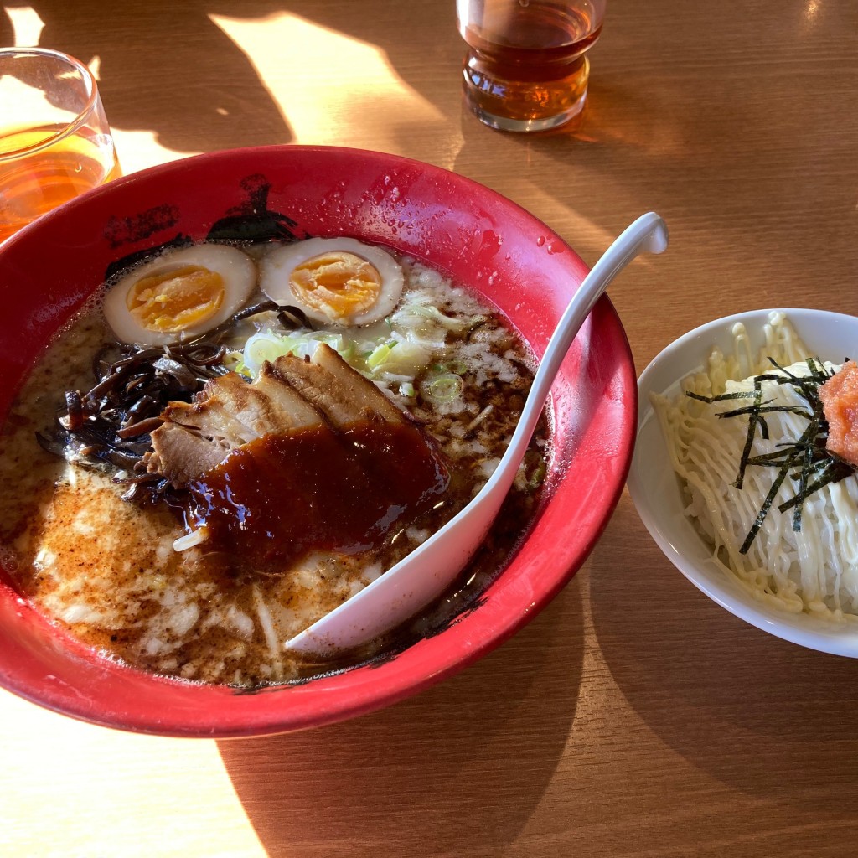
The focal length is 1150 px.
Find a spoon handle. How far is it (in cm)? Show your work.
Position in the image: (571, 325)
Opposite edges: (486, 488), (648, 212)
Span in pixels = √((648 − 486)² + (488 − 212)²) = 320 px
Physical span ≈ 9.6 cm
Depth = focal length × physical span ÷ span in pixels = 1150 × 9.6 ÷ 320 = 34.5 cm
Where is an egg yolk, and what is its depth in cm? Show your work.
Position in the image: (176, 298)
Opposite edges: (128, 310), (223, 287)
Span in pixels = √((223 − 128)² + (310 − 287)²) = 98 px
Physical span ≈ 3.4 cm
Depth = focal length × physical span ÷ span in pixels = 1150 × 3.4 ÷ 98 = 39.9 cm
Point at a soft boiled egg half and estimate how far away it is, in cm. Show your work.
Position in the image: (179, 294)
Opposite edges: (107, 322), (255, 265)
Span in pixels = √((255 − 107)² + (322 − 265)²) = 159 px
Physical span ≈ 5.6 cm
Depth = focal length × physical span ÷ span in pixels = 1150 × 5.6 ÷ 159 = 40.5 cm
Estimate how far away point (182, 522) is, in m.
0.353
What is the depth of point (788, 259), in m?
0.442
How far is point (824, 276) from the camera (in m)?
0.434
